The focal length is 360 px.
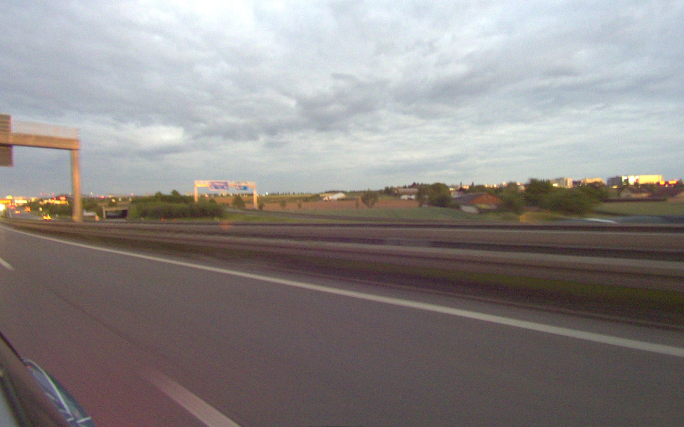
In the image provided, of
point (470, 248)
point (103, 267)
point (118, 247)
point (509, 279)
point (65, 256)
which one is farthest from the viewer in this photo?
point (118, 247)

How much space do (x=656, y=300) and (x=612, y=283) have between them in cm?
95

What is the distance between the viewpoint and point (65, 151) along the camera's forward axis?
31.8 meters

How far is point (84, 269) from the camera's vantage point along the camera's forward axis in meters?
10.9

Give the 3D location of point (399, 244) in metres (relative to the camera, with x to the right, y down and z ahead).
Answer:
(1.93, 0.96, 10.86)

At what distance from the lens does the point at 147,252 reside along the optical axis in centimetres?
1577

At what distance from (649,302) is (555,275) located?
134 centimetres

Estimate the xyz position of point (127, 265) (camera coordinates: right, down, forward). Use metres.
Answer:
(-6.84, 1.70, 11.59)

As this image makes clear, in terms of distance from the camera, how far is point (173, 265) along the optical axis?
11.7 meters

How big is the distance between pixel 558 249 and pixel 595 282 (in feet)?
10.7

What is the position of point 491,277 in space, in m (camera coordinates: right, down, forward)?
(3.01, 1.23, 6.89)

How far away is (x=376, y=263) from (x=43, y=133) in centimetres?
3664

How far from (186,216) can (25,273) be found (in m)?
73.6

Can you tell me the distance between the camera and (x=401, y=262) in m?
7.22

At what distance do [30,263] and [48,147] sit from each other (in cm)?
2468

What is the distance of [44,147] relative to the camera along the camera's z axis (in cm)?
3066

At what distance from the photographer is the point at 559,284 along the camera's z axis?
6220 millimetres

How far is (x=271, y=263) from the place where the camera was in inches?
445

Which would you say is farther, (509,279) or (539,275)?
(509,279)

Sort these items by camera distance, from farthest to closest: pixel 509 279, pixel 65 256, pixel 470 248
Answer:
pixel 65 256 > pixel 470 248 > pixel 509 279

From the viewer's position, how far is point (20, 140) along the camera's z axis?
29.6 meters

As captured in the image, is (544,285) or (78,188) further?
(78,188)

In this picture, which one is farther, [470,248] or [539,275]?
[470,248]
